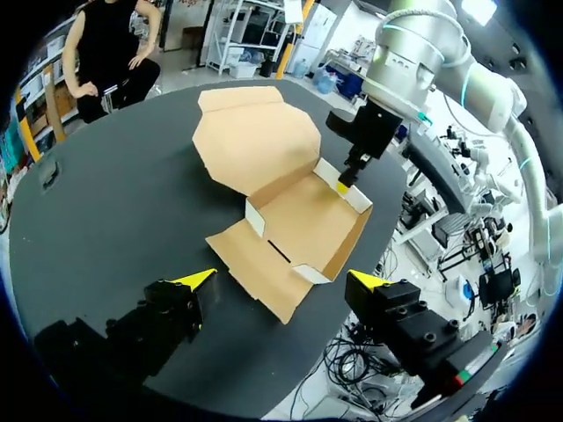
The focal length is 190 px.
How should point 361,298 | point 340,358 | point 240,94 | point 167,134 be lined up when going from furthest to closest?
point 340,358 → point 167,134 → point 240,94 → point 361,298

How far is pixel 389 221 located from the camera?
1.282 ft

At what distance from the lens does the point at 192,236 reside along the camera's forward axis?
0.224m

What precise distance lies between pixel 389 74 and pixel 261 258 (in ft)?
0.987

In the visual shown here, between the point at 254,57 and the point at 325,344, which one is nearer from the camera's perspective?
the point at 325,344

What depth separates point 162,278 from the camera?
0.587ft

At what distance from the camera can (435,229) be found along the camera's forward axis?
1313 mm

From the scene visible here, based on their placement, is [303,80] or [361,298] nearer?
[361,298]

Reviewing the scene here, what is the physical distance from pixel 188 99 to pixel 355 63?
4.550m

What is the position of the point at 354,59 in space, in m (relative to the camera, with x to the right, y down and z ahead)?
(1.747, -3.619, 3.253)

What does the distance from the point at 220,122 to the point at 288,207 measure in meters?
0.170

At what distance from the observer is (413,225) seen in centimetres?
151.0

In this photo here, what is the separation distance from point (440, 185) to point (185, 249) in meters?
1.440

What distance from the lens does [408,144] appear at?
3.330 ft

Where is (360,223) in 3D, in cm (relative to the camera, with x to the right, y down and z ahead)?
(14.0, 3.2, 31.5)

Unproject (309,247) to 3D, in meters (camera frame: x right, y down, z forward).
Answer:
(0.040, 0.063, 0.276)

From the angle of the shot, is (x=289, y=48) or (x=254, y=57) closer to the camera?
(x=289, y=48)

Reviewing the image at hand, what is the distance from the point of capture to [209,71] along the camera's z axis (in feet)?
7.696

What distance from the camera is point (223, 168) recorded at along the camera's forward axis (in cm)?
22.1

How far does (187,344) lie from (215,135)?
10.40 inches

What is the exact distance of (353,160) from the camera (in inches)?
10.85

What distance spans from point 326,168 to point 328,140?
17.5 centimetres

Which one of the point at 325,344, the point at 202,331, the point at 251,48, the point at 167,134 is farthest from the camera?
the point at 251,48
